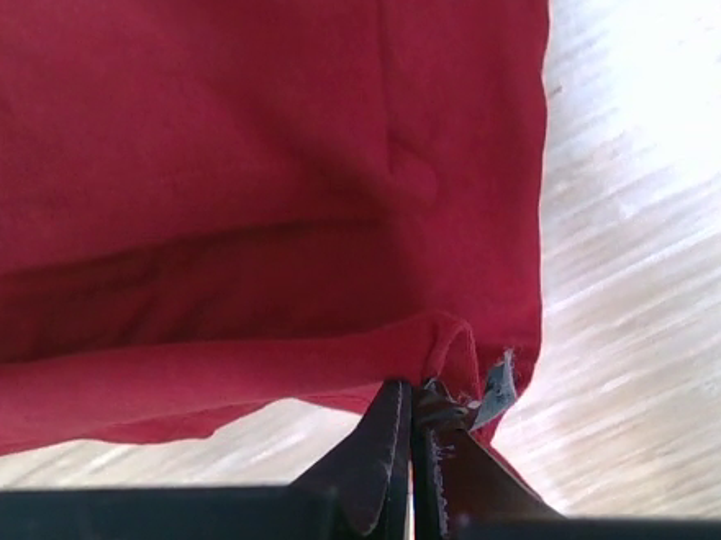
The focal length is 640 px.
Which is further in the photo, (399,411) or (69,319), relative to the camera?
(69,319)

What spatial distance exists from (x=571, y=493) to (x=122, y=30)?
0.256m

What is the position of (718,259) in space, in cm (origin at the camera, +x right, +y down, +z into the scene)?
(13.5, -0.4, 23.0)

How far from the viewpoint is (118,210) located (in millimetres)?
236

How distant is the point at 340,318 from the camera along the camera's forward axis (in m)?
0.235

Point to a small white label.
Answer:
(497, 391)

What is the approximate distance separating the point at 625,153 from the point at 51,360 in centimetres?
22.6

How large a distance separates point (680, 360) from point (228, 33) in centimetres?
20.8

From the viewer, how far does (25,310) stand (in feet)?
0.850

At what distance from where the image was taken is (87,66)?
21.7 cm

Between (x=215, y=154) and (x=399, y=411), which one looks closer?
(x=399, y=411)

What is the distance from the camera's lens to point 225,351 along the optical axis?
0.236 m

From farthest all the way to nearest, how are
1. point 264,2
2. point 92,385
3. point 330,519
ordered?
1. point 92,385
2. point 264,2
3. point 330,519

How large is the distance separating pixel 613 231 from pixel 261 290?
0.131 meters

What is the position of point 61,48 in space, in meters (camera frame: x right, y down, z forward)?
(-0.093, -0.069, 0.215)

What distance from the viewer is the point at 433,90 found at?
20.6 cm

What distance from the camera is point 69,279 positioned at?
0.824 ft

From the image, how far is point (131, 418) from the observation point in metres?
0.250
